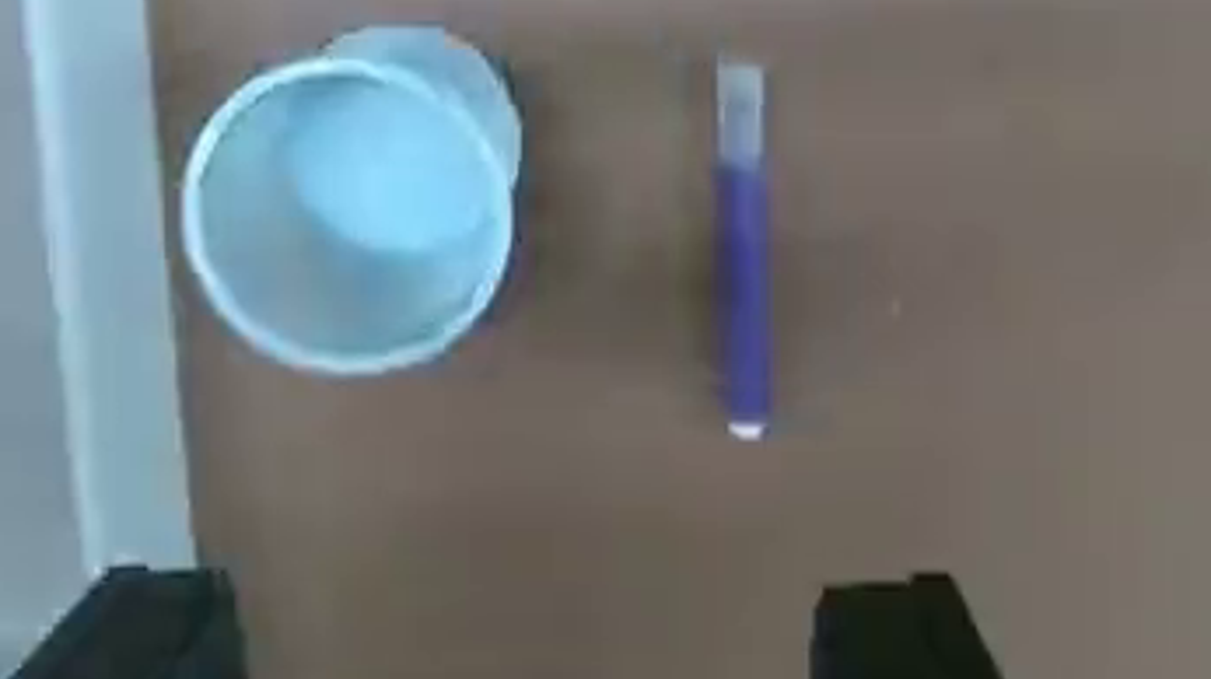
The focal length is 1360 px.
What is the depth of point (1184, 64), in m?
0.46
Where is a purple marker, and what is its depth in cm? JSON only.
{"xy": [740, 82], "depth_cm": 45.6}
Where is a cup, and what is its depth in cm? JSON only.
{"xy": [351, 180], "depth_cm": 46.5}
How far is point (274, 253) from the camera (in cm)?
42.7
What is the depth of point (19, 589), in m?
0.50
